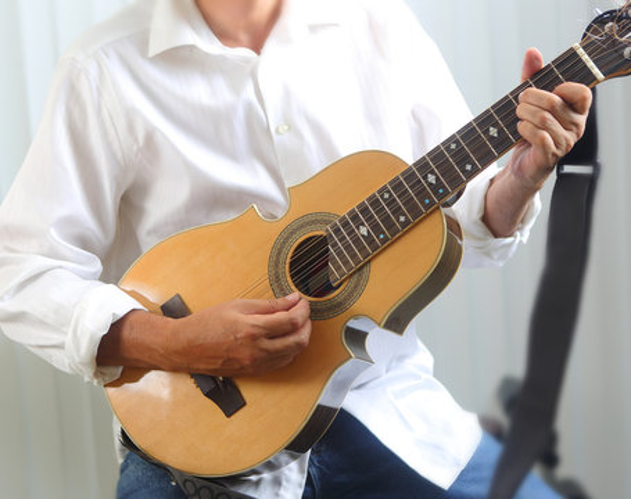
<question>For a 0.03 m opening, is the guitar neck at <444, 171> narrow enough?</question>
<answer>Nope</answer>
<question>Report the longest visible dimension of the guitar bridge at <207, 381>. (Unit: meters) Reply in plain English.</question>
<answer>I make the guitar bridge at <207, 381> about 0.16 m.</answer>
<question>The guitar bridge at <207, 381> — depth? (Unit: meters) Reply in plain English.</question>
<answer>The camera is 1.60 m from the guitar bridge at <207, 381>.</answer>
